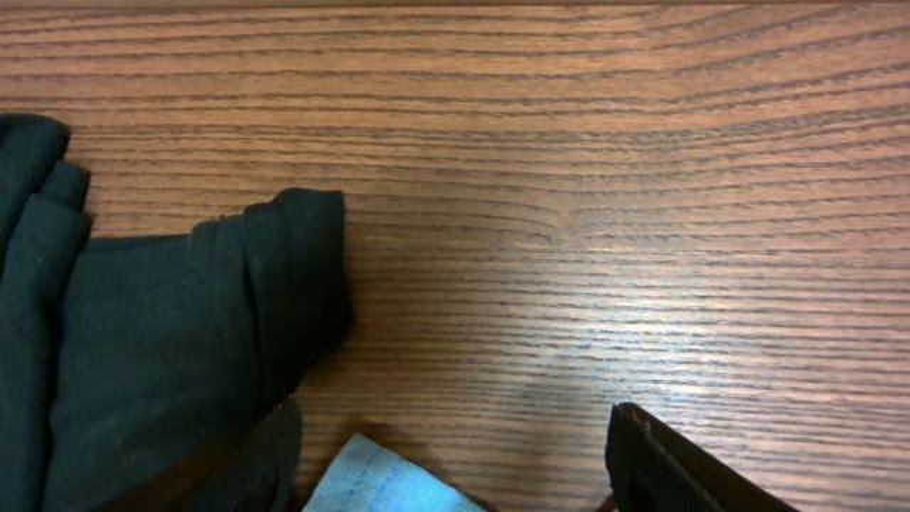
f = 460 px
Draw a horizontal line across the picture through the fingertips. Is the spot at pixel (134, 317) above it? yes
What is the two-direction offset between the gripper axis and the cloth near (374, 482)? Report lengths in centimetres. left by 2.2 cm, down by 4.0 cm
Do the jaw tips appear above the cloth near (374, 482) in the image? yes
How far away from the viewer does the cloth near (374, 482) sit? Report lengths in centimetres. 12.8 cm
